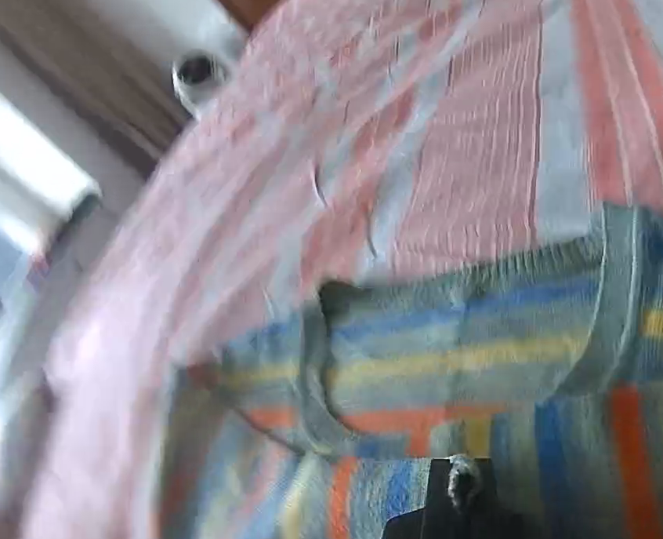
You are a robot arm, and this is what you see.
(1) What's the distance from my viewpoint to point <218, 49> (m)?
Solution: 2.02 m
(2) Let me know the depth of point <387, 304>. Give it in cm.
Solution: 23 cm
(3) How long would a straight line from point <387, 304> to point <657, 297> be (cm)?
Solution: 13 cm
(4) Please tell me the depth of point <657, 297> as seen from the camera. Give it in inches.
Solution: 5 in
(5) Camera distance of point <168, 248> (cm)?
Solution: 61 cm
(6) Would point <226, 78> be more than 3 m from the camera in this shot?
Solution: Nope
